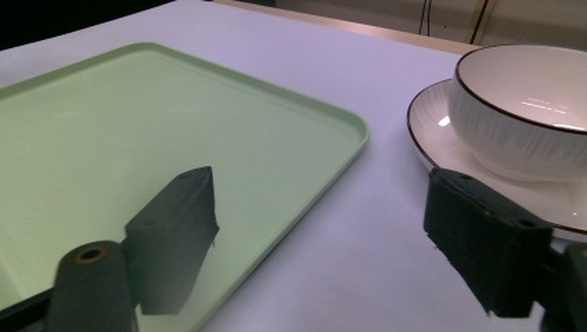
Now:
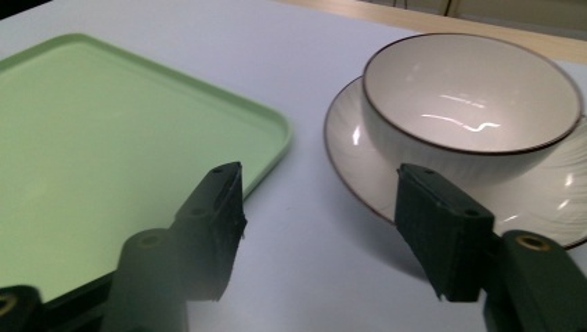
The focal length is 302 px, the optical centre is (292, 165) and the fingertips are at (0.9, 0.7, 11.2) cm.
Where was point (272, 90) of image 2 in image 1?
[340, 98]
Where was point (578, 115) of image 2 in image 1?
out of view
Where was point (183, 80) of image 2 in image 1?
[255, 85]
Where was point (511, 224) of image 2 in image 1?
out of view
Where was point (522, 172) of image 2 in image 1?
out of view
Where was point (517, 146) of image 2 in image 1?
out of view
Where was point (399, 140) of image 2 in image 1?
[506, 125]
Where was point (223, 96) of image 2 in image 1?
[297, 100]
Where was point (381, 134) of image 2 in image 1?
[481, 125]
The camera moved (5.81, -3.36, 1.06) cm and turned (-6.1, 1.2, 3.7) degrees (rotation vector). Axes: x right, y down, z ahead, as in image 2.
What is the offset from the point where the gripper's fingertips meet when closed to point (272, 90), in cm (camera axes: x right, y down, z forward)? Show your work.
Match in image 1: (340, 98)
Lens distortion: small
Corrected for the turn = (340, 98) rotated by (6.1, -1.2, -3.7) degrees = (329, 61)
Parallax in x = 329 - 272 = 57 px
Pixels from centre = 329 - 292 = 37 px
Depth = (focal length * move right - pixels from centre * move ahead) / parallax = (302 * 5.81 - 37 * 1.06) / 57 = (1754.62 - 39.22) / 57 = 1715.4 / 57 = 30.1 cm
Right of the camera = (x - centre x) * depth / focal length = (272 - 292) * 30.1 / 302 = -2.0 cm
Down from the camera = (y - centre y) * depth / focal length = (90 - 165) * 30.1 / 302 = -7.5 cm
From the fingertips = (right, down, depth) - fingertips = (-2.0, -7.5, 30.1) - (0.9, 0.7, 11.2) = (-2.9, -8.2, 18.9) cm
Between the fingers? no
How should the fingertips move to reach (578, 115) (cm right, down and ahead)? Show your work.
Match in image 1: out of view, so can't triangulate
Depth ≈ 15.5 cm
Right of the camera = (x - centre x) * depth / focal length = (578 - 292) * 15.5 / 302 = 14.7 cm
Down from the camera = (y - centre y) * depth / focal length = (115 - 165) * 15.5 / 302 = -2.6 cm
From the fingertips = (right, down, depth) - fingertips = (14.7, -2.6, 15.5) - (0.9, 0.7, 11.2) = (13.8, -3.3, 4.3) cm
Between the fingers? no
